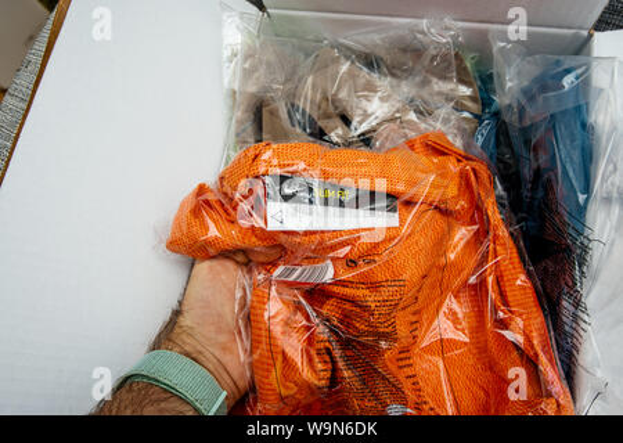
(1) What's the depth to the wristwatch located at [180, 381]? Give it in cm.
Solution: Around 31 cm.
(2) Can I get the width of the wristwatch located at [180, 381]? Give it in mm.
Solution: 28 mm wide.
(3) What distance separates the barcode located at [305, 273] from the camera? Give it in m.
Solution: 0.33 m or so.
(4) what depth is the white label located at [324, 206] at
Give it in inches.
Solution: Depth: 12 in.
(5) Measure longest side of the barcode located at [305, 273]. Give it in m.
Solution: 0.04 m, roughly.
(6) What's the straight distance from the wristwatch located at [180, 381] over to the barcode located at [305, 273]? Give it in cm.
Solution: Approximately 12 cm.
